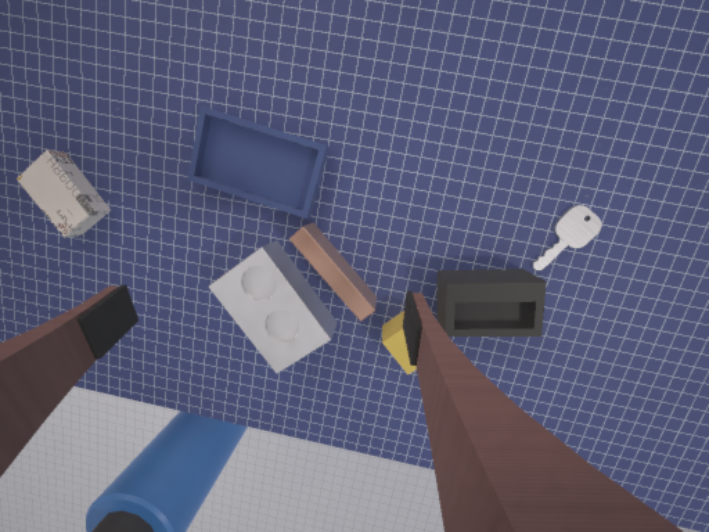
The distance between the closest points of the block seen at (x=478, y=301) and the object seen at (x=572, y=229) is 0.6 cm.
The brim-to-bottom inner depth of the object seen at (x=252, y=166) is 0.8 cm.
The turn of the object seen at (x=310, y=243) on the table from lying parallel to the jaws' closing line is 48 deg.
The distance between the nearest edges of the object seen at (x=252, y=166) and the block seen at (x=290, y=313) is 2.5 cm.
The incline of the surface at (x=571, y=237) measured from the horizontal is 2 deg.
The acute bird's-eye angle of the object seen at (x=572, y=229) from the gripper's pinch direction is 52 deg.
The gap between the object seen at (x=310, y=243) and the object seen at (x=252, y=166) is 0.4 cm.
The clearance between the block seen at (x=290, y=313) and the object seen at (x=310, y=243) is 1.9 cm.
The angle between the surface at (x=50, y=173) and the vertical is 90 deg.
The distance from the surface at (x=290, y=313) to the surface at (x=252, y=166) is 10.9 cm.
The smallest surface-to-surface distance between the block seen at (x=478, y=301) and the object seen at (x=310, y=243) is 4.6 cm.
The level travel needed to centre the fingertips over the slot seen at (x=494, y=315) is 11.7 cm.
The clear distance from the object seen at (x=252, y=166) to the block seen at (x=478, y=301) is 10.2 cm.
